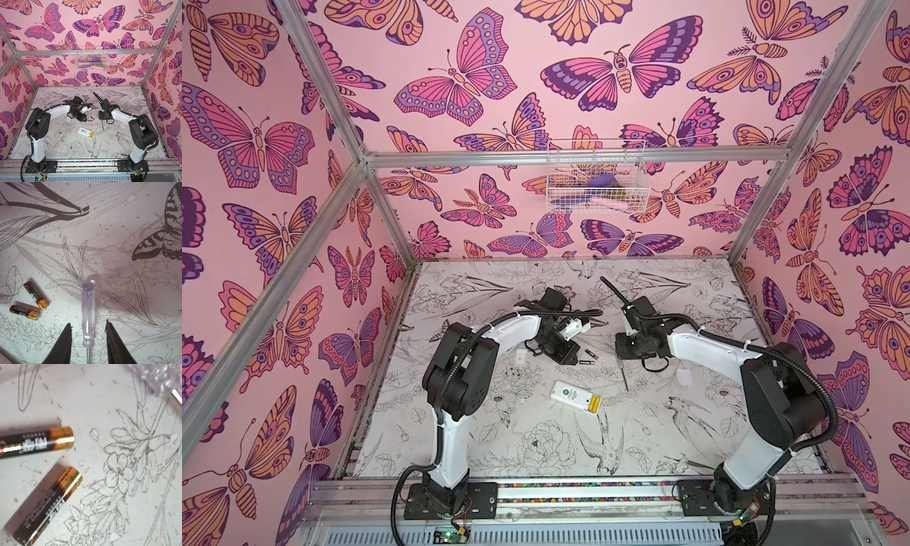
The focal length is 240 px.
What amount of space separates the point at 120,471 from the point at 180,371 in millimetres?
77

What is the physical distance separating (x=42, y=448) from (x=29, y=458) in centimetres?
1.1

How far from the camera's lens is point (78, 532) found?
133 millimetres

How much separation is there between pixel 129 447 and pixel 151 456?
18 millimetres

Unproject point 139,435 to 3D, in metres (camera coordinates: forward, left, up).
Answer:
(0.157, -0.028, 0.010)

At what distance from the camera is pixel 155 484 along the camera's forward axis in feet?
0.54

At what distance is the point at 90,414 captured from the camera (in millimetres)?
138

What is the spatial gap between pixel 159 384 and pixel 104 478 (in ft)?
0.22

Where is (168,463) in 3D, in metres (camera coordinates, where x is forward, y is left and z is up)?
(0.171, -0.049, -0.006)

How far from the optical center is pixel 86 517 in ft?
0.45

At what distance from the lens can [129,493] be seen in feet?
0.50

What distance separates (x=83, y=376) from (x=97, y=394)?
1.2 cm

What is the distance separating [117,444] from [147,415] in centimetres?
2.8

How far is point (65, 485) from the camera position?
0.12m

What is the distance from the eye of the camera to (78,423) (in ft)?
0.44

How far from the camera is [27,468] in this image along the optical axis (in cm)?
11.7

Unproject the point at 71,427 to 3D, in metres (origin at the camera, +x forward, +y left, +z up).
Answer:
(0.131, 0.011, 0.013)

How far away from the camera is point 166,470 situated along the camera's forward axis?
0.17m
